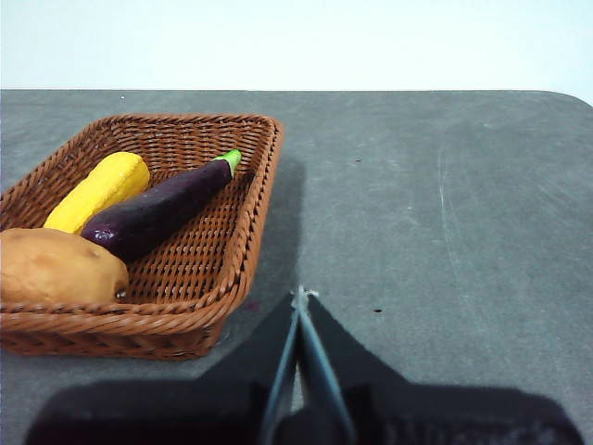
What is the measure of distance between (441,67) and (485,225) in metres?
0.410

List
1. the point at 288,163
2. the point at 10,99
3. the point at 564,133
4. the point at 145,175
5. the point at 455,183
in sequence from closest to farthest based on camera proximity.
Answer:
the point at 145,175
the point at 455,183
the point at 288,163
the point at 564,133
the point at 10,99

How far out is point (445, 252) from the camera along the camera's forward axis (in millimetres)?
345

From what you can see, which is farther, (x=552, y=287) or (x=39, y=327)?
(x=552, y=287)

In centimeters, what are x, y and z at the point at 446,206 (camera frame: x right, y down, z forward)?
(13.8, -1.4, 40.5)

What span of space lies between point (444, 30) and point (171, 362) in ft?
2.077

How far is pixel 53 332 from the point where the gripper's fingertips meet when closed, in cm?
14.6

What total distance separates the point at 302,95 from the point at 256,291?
0.475 m

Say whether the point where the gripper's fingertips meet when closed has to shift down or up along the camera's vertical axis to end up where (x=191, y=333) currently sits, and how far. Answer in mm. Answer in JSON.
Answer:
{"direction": "down", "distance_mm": 35}

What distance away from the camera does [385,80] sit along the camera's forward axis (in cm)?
70.5

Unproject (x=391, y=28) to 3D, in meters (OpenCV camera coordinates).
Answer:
(0.138, -0.304, 0.660)

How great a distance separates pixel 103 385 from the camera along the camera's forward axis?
2.20 inches

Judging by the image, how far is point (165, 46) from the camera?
691mm

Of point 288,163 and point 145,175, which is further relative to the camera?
point 288,163

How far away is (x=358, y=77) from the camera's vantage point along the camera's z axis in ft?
2.314

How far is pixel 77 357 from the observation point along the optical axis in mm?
261

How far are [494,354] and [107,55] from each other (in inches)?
28.50

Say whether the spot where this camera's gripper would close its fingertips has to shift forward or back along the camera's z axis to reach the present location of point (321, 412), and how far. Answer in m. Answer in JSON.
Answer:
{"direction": "back", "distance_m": 0.045}

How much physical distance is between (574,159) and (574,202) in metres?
0.105

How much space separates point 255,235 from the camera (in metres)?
0.260

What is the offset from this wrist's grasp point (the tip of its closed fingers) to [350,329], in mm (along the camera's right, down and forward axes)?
(31, 46, 144)

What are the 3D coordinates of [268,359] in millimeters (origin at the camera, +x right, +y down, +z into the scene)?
(-7, 28, 86)

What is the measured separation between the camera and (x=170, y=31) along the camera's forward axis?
2.220 feet

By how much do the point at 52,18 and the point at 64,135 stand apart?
258mm

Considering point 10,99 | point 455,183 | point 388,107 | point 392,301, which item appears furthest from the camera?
point 10,99

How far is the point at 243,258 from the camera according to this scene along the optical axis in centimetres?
24.0

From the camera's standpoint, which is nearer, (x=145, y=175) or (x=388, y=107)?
(x=145, y=175)
